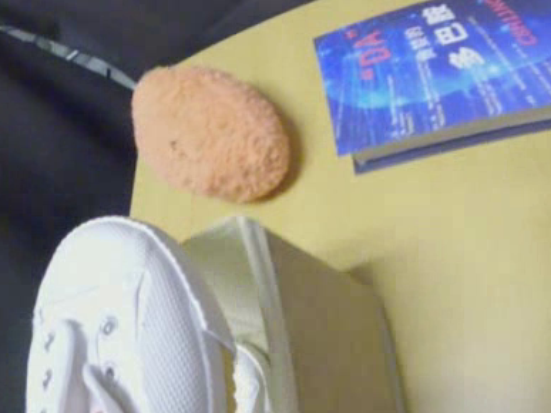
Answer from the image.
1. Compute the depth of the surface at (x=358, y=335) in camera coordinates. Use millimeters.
267 mm
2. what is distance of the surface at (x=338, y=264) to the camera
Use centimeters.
39.0 cm
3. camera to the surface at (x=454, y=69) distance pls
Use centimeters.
36.1 cm
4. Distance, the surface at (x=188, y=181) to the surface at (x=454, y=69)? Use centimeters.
26.6 cm
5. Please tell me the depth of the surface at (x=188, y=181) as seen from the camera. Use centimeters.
42.9 cm
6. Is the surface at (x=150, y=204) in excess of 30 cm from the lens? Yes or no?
yes
